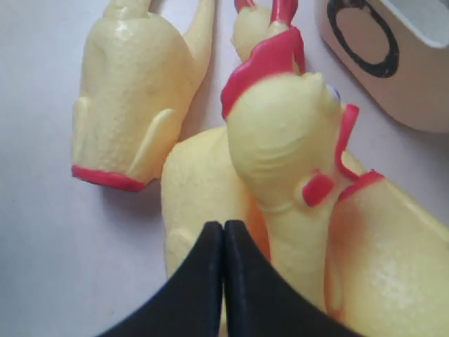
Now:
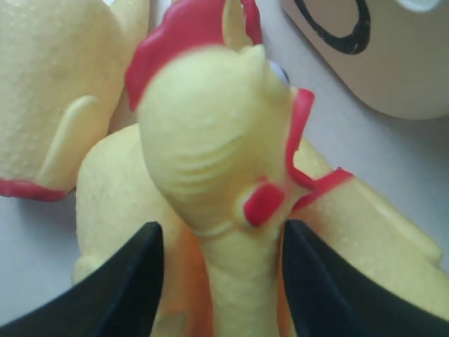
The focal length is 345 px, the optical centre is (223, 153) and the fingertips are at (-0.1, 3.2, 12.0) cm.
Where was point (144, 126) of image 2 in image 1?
[232, 129]
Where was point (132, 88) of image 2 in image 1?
[226, 101]
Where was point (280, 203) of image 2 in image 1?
[330, 190]
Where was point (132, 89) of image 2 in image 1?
[225, 102]
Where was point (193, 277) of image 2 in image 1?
[259, 247]
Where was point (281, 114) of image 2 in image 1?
[333, 122]
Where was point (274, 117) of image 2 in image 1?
[328, 124]
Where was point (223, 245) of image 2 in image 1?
[285, 220]
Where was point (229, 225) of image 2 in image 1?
[290, 204]
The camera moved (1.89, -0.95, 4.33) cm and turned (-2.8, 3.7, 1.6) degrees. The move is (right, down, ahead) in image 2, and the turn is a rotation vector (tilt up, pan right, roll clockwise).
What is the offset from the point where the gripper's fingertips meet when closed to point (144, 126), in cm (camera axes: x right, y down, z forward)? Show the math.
Same point in image 1: (232, 129)
Lens distortion: small
With the camera's turn undone = (232, 129) rotated by (2.8, -3.7, -1.6) degrees = (209, 112)
Disparity in x = 209 − 144 = 65 px
Pixels from centre = 209 − 223 = -14 px
Depth = (focal length × move right − pixels from centre × move ahead) / disparity = (345 × 1.89 − (-14) × 4.33) / 65 = (652.05 − (-60.62)) / 65 = 712.67 / 65 = 11.0 cm
Right of the camera = (x − centre x) × depth / focal length = (144 − 223) × 11.0 / 345 = -2.5 cm
Down from the camera = (y − centre y) × depth / focal length = (126 − 153) × 11.0 / 345 = -0.9 cm
Offset = (right, down, depth) − fingertips = (-2.5, -0.9, 11.0) − (-0.1, 3.2, 12.0) = (-2.4, -4.1, -1.0) cm
Between the fingers? no
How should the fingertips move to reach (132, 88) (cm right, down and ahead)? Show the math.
Same point in image 1: (226, 101)
Lens distortion: small
With the camera's turn undone = (226, 101) rotated by (2.8, -3.7, -1.6) degrees = (202, 84)
Disparity in x = 202 − 132 = 70 px
Pixels from centre = 202 − 223 = -21 px
Depth = (focal length × move right − pixels from centre × move ahead) / disparity = (345 × 1.89 − (-21) × 4.33) / 70 = (652.05 − (-90.93)) / 70 = 742.98 / 70 = 10.6 cm
Right of the camera = (x − centre x) × depth / focal length = (132 − 223) × 10.6 / 345 = -2.8 cm
Down from the camera = (y − centre y) × depth / focal length = (88 − 153) × 10.6 / 345 = -2.0 cm
Offset = (right, down, depth) − fingertips = (-2.8, -2.0, 10.6) − (-0.1, 3.2, 12.0) = (-2.7, -5.2, -1.4) cm
Between the fingers? no
